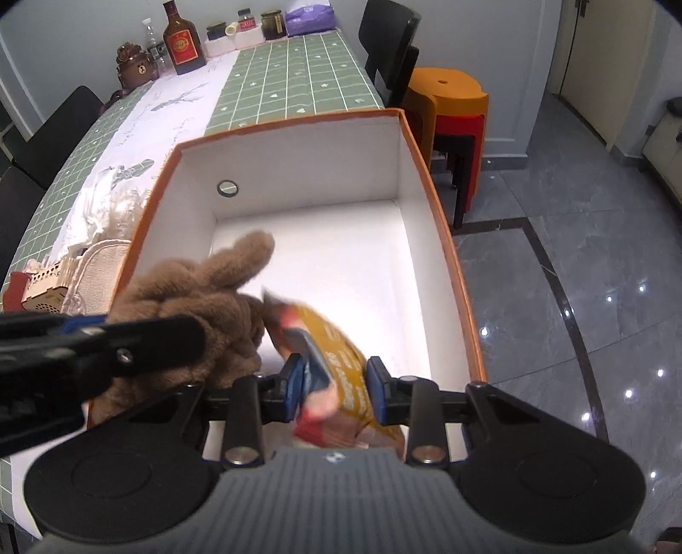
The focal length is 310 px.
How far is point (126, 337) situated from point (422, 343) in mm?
228

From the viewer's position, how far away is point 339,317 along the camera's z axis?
28.2cm

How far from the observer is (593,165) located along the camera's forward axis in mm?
1378

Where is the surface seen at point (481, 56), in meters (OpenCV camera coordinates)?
(0.554, -0.882, 0.893)

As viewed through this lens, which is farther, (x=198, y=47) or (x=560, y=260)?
(x=560, y=260)

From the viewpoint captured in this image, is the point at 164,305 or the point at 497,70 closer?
the point at 164,305

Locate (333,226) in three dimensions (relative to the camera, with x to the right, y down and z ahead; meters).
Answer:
(-0.003, -0.063, 0.332)

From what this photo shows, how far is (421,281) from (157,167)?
457 mm

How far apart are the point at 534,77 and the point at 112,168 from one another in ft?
4.951

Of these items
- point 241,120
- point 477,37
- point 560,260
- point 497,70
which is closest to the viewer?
point 241,120

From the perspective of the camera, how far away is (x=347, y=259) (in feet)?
1.018

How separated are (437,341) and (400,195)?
0.167 m

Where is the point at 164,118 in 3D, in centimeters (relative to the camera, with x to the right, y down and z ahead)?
(-37.5, -36.7, 55.4)

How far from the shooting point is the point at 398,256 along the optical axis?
1.001ft

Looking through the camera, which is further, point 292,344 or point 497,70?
point 497,70

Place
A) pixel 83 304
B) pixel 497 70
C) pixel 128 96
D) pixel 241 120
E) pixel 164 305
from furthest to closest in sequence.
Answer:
pixel 497 70 > pixel 128 96 > pixel 241 120 > pixel 83 304 > pixel 164 305

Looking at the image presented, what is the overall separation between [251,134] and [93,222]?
0.776 ft

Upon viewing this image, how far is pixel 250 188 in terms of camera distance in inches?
12.56

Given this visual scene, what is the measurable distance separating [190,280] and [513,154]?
5.462ft

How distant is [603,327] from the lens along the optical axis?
945 millimetres

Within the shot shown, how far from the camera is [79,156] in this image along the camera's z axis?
565mm

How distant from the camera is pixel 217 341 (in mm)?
131

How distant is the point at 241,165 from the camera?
0.291m
